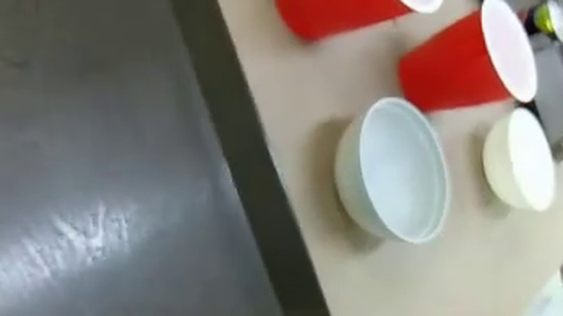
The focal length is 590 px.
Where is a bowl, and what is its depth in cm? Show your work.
Position in the image: (391, 170)
Edge pixels: (376, 102), (404, 240)
Span in pixels = √((404 - 376)² + (240 - 102)²) = 141 px
True span ≈ 11.2 cm
Depth = focal length × true span / span in pixels = 590 × 11.2 / 141 = 46.9 cm
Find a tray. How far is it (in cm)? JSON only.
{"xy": [42, 239], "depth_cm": 29.5}
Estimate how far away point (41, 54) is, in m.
0.313
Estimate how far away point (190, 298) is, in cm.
35.5
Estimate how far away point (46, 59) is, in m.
0.315
